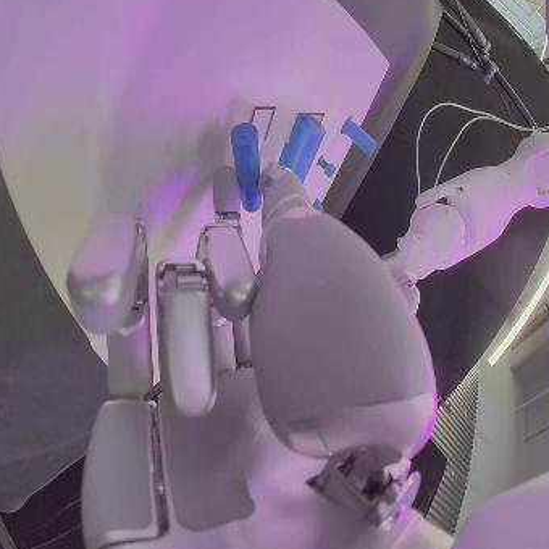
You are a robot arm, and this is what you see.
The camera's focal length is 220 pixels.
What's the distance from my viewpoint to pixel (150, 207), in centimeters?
10.3 centimeters
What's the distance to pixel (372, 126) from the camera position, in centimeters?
35.5 centimeters
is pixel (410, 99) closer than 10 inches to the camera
no
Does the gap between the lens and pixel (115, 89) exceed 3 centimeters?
yes
